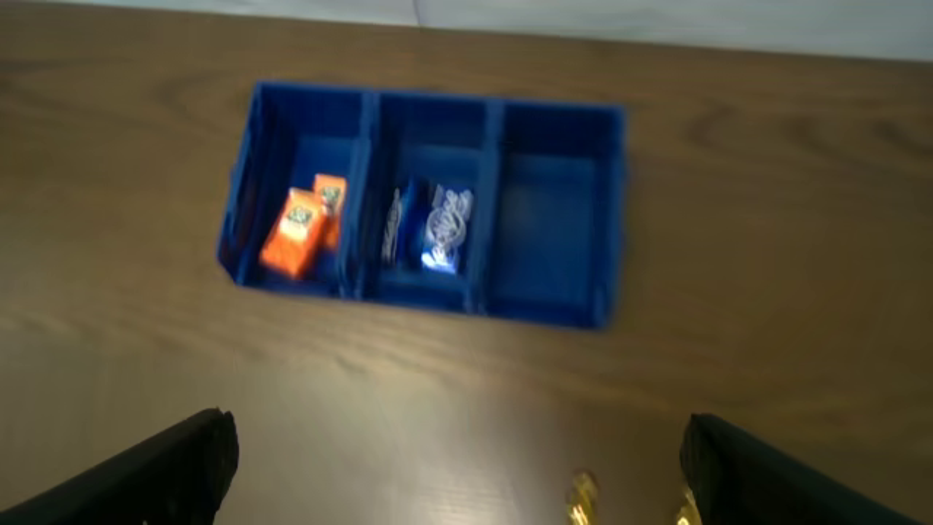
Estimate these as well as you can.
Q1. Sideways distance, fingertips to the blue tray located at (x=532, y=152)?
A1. That's 5.5 centimetres right.

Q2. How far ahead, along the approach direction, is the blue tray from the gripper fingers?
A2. 35.7 centimetres.

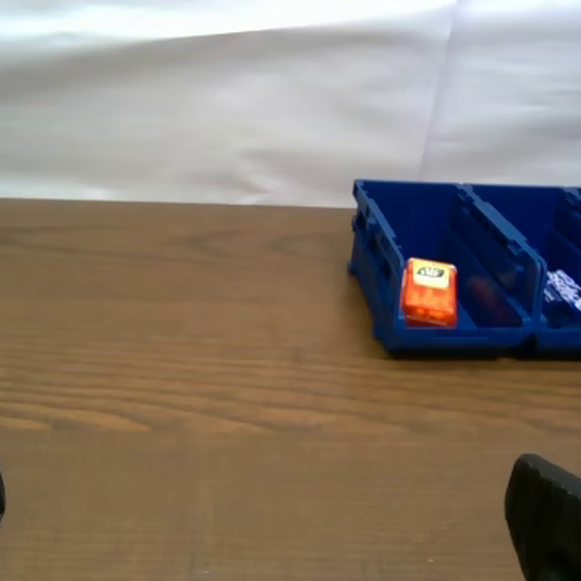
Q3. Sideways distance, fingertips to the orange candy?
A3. That's 12.1 centimetres right.

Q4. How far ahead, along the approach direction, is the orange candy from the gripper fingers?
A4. 29.5 centimetres.

